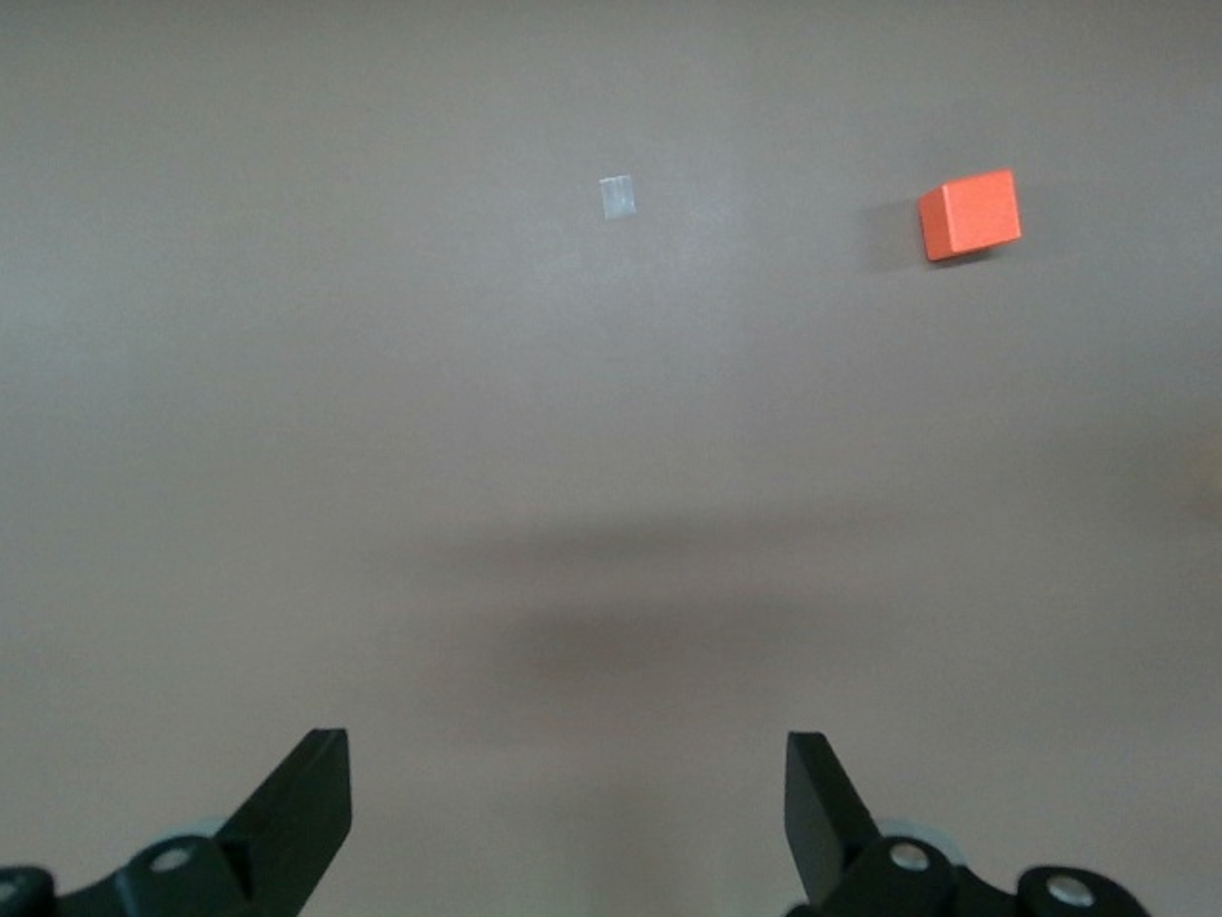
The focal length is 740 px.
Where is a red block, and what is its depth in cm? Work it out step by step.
Position in the image: (969, 214)
Endpoints: (963, 177), (977, 249)
Size in the image = √((977 - 963)² + (249 - 177)²) = 73 px
Real size ≈ 5.0 cm
Distance from the camera = focal length · real size / size in the image = 740 · 5.0 / 73 = 50.7 cm
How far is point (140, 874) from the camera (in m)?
0.10
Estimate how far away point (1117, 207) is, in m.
0.56
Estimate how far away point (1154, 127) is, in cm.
54.6
